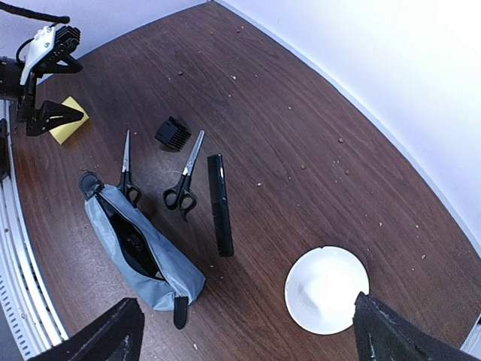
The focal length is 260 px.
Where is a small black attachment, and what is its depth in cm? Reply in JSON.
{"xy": [173, 133], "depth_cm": 44.2}
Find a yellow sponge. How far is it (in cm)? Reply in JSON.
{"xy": [66, 133], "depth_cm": 43.1}
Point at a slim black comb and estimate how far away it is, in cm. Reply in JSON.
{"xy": [219, 204], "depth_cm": 39.9}
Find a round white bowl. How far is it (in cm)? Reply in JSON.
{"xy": [327, 289], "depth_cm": 34.0}
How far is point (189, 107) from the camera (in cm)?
47.9
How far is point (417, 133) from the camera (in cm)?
43.4
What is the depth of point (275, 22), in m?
0.59
